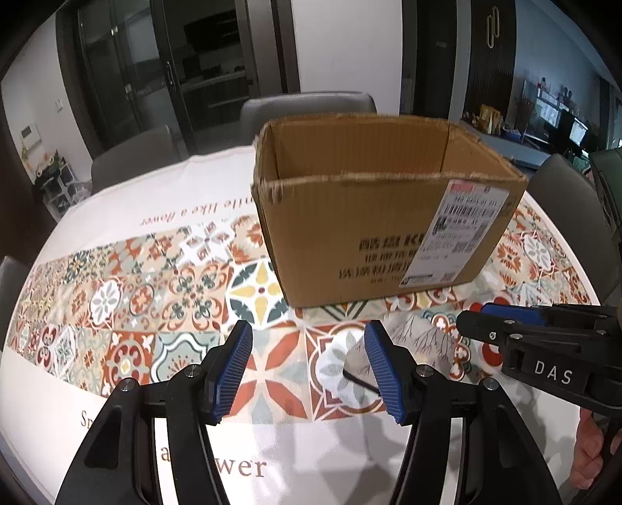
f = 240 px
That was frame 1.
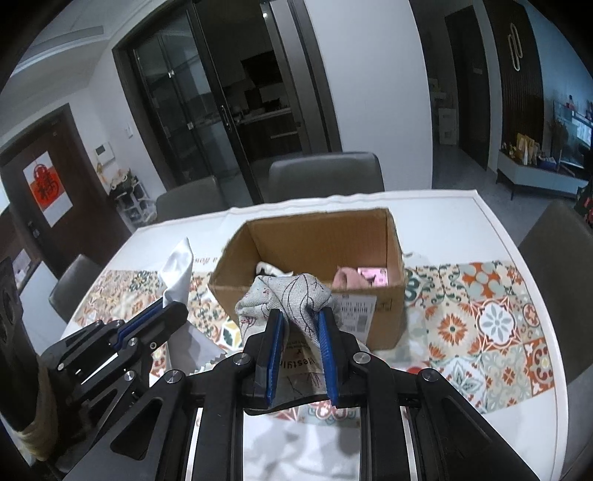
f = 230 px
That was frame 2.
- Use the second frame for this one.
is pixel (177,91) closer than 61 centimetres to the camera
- No
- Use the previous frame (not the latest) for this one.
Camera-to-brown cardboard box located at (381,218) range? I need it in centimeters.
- Around 15.8 centimetres.
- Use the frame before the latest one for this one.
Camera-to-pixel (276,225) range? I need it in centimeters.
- It's 15.7 centimetres away.
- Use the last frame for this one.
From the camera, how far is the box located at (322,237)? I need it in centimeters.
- Around 35.6 centimetres.
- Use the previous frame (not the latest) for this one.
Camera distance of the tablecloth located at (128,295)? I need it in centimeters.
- Looks like 28.0 centimetres.
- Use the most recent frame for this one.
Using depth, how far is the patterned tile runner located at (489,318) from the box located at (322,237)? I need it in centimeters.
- About 32.1 centimetres, straight-line.
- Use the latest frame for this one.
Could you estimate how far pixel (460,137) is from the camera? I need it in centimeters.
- About 240.8 centimetres.
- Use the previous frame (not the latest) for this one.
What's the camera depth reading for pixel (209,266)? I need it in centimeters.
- I'd say 30.1 centimetres.
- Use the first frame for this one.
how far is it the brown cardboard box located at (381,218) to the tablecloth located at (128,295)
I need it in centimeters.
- Somewhere around 34.8 centimetres.
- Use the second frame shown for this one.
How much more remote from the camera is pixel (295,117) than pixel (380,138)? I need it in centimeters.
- By about 23.4 centimetres.
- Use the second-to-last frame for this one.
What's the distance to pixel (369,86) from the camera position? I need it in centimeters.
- 104.1 centimetres, roughly.
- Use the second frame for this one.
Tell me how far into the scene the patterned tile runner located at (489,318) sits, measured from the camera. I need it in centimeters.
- Close to 27.1 centimetres.
